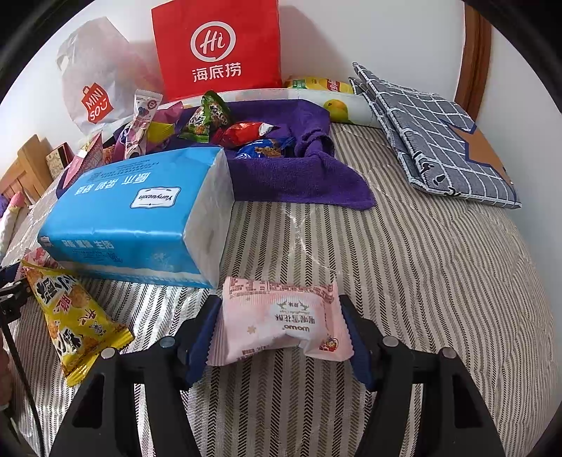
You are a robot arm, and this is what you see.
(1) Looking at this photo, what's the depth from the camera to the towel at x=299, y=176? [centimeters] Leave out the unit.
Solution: 16
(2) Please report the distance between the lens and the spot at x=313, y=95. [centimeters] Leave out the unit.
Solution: 28
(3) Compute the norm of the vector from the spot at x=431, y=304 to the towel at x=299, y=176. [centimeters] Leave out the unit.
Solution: 14
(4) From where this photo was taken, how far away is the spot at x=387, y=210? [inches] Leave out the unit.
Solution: 7
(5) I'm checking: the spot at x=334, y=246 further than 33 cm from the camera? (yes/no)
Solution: no
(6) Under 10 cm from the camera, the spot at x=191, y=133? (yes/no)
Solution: no
